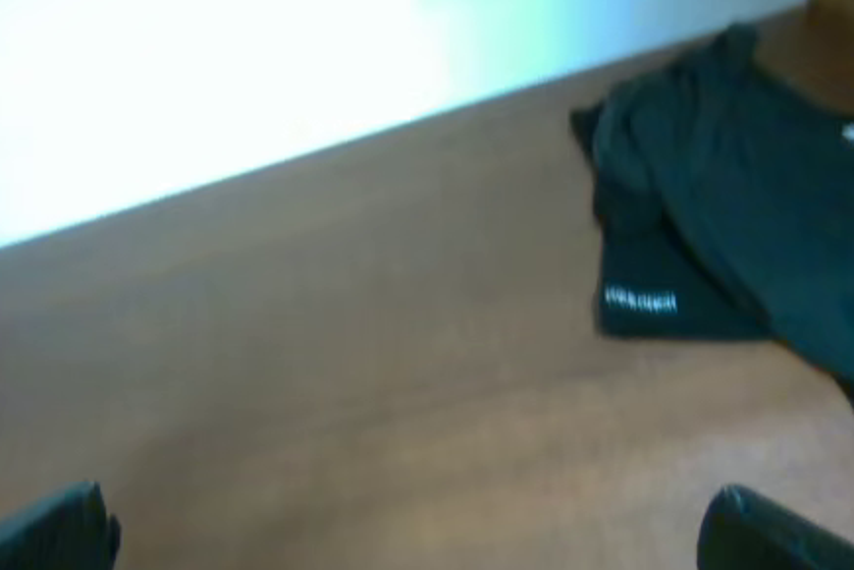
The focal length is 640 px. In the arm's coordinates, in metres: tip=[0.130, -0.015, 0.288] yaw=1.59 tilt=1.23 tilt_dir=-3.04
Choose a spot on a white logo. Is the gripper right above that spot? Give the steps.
White logo: at (656, 303)
Spot straight below the gripper: below the image
Error right in the image ~ 0.127 m
Error up in the image ~ 0.296 m
Image right, in the arm's axes = (cos(yaw), sin(yaw)) = (cos(1.59), sin(1.59)) = (-0.019, 1.000)
Image up, in the arm's axes = (-sin(yaw), cos(yaw)) = (-1.000, -0.019)
Move = error right * image right + error up * image up = 0.127 * (-0.019, 1.000) + 0.296 * (-1.000, -0.019) = (-0.298, 0.121) m
New position = tip + move = (0.130, -0.015) + (-0.298, 0.121) = (-0.168, 0.106) m
Length of the move = sqrt((-0.298)**2 + 0.121**2) = 0.322 m
Lined up (within 0.02 m)? 0.322 >= 0.02, so no
